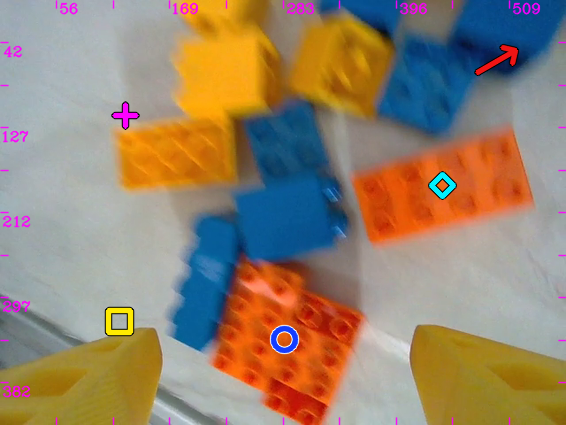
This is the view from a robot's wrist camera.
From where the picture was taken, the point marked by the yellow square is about 21.5 centimetres away.
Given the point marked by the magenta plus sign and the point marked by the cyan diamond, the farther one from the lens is the point marked by the magenta plus sign.
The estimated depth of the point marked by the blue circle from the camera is 16.4 centimetres.
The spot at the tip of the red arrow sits 11.8 centimetres from the camera.
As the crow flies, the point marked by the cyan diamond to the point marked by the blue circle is 9.8 centimetres.
